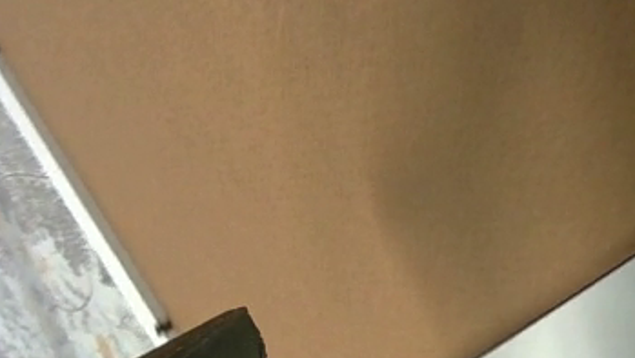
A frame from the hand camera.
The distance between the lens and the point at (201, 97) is 24 cm.
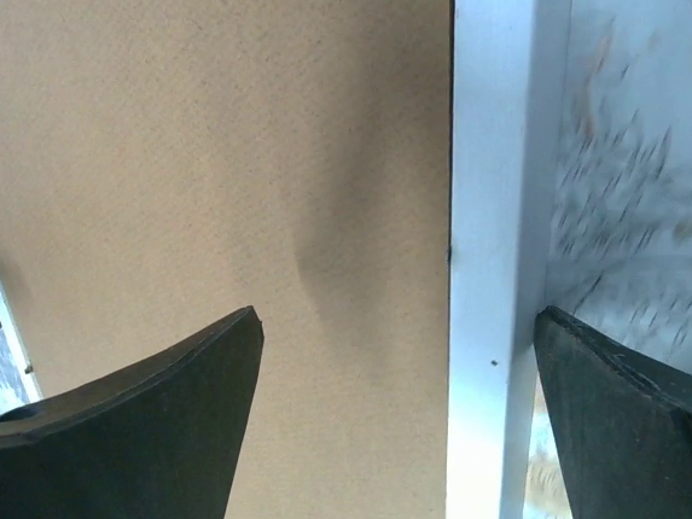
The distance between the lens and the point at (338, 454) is 22 cm.
